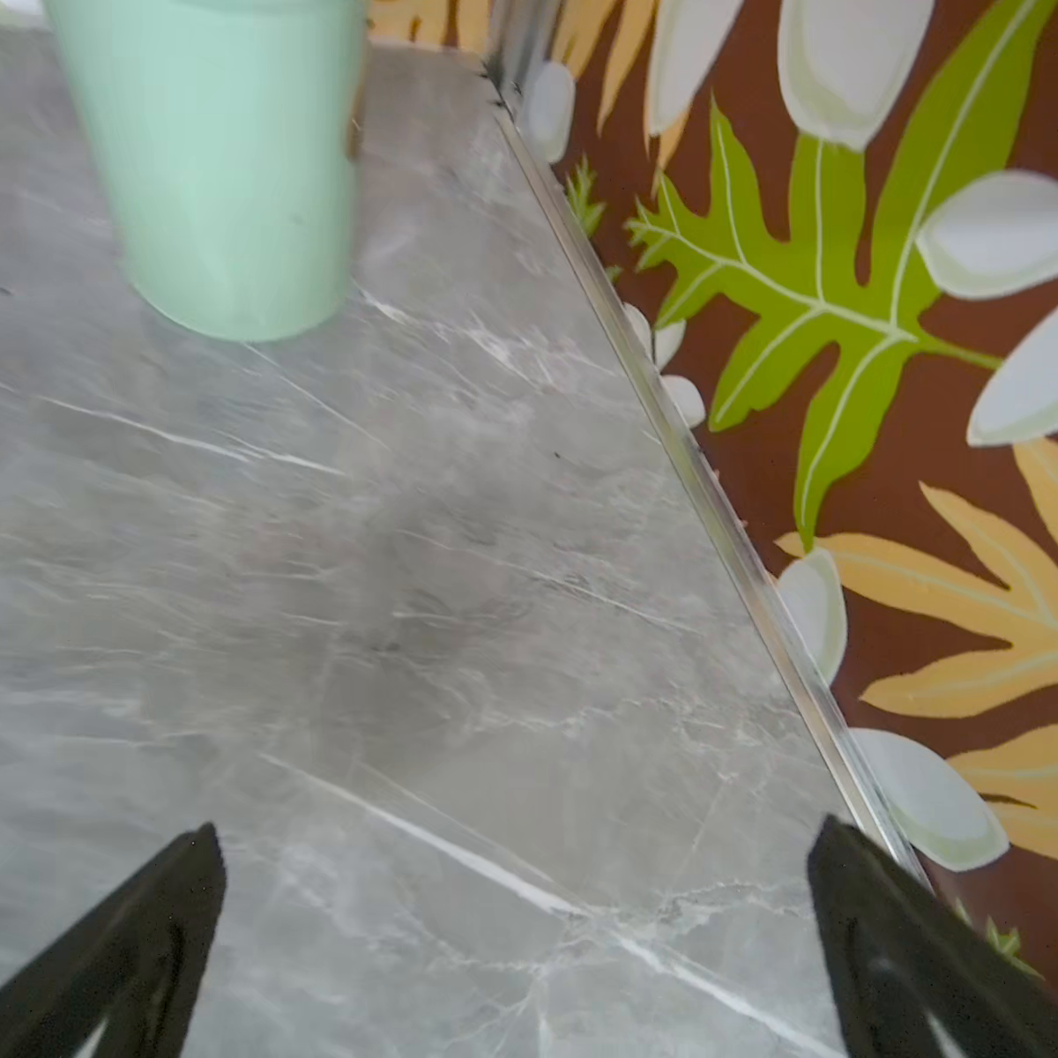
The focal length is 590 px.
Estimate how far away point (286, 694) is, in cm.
22.7
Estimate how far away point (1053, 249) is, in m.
0.213
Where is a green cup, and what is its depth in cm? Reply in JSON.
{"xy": [216, 90], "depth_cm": 18.8}
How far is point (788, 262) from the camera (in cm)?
31.1
